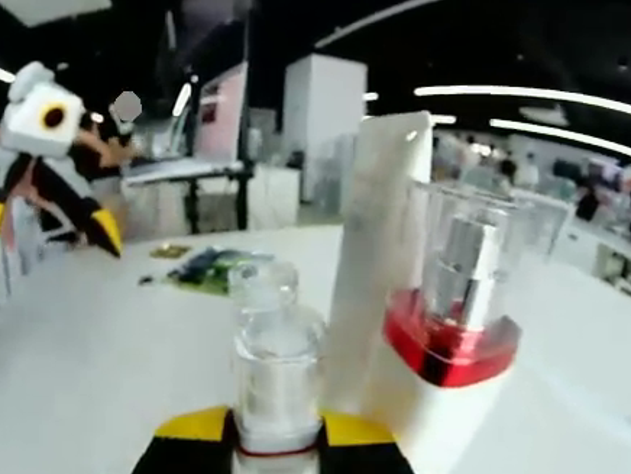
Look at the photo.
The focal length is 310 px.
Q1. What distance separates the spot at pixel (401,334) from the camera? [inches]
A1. approx. 3.3 in

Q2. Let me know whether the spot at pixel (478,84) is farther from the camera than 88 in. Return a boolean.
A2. true

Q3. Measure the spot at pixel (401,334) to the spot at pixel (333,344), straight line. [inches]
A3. approx. 2.5 in

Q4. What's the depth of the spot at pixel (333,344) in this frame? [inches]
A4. approx. 5.5 in

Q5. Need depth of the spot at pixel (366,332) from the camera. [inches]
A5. approx. 4.7 in

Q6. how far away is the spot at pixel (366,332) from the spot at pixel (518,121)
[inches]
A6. approx. 211.5 in

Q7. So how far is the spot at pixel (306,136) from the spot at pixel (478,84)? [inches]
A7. approx. 122.0 in

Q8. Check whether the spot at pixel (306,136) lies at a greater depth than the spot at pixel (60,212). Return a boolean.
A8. true

